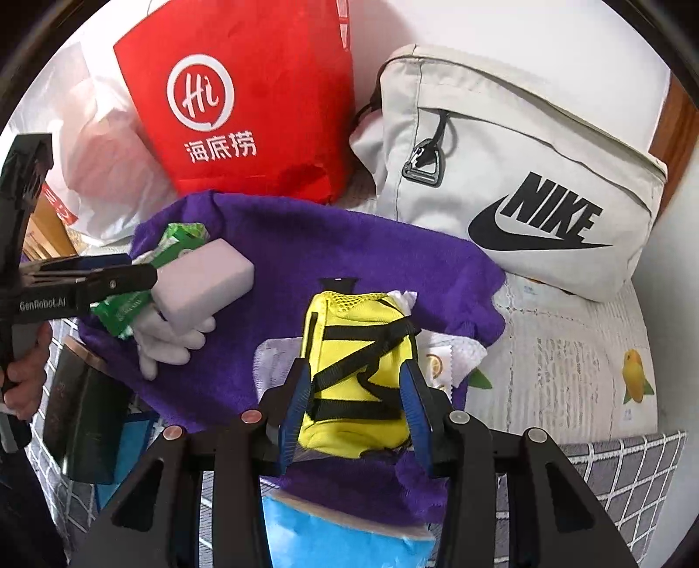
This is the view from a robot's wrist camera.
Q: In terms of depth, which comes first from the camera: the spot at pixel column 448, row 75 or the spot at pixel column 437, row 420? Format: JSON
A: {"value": "spot at pixel column 437, row 420"}
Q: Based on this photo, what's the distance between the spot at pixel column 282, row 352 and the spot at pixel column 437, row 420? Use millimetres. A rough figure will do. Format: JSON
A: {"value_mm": 137}
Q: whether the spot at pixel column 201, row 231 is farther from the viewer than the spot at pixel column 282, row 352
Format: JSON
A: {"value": true}
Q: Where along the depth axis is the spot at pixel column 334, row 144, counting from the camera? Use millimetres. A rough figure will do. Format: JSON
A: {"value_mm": 226}
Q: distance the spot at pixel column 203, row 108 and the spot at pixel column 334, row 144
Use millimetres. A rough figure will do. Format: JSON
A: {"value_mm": 136}
